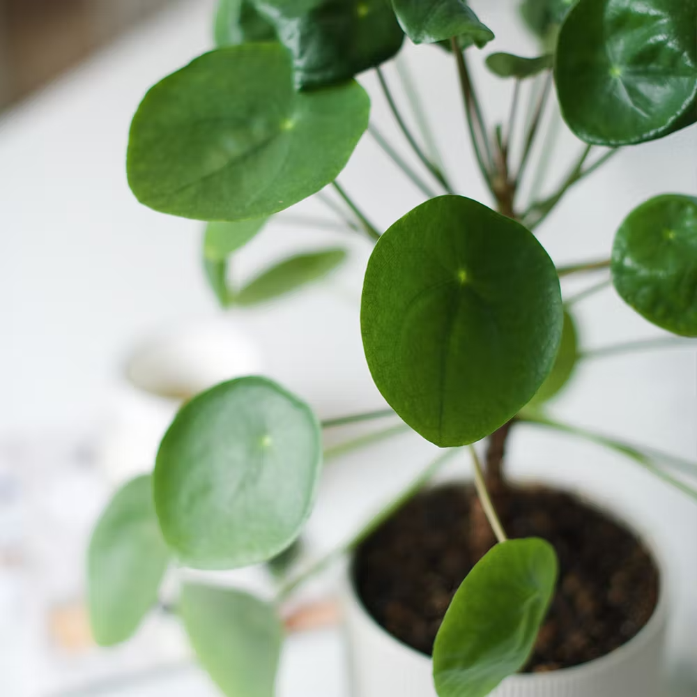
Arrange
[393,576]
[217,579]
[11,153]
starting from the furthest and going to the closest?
1. [11,153]
2. [217,579]
3. [393,576]

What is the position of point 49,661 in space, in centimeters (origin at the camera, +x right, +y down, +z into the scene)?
(-27, 29, 77)

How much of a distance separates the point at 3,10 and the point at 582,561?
124 inches

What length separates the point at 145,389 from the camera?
31.3 inches

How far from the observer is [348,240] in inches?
40.7

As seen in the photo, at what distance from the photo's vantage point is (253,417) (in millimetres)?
464

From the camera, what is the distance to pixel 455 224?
0.34m

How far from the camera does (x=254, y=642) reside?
1.70ft

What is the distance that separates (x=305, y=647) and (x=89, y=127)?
0.91 m

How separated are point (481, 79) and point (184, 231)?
19.8 inches

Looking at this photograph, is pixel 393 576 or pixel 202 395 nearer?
pixel 202 395

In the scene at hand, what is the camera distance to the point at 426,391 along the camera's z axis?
1.08 feet

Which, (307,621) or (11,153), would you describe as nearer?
(307,621)

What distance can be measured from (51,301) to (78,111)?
374 mm

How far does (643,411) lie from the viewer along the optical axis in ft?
2.45

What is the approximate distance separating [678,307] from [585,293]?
112 millimetres

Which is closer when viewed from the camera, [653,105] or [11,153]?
[653,105]

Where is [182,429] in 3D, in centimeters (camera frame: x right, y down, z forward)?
(-9, 4, 46)

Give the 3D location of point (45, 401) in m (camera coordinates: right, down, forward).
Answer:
(-0.37, 0.07, 1.02)

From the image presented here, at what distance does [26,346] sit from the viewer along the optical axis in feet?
3.59

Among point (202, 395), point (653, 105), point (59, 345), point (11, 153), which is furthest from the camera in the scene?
point (11, 153)

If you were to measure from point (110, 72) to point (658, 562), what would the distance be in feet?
3.84

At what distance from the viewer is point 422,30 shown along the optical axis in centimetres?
35
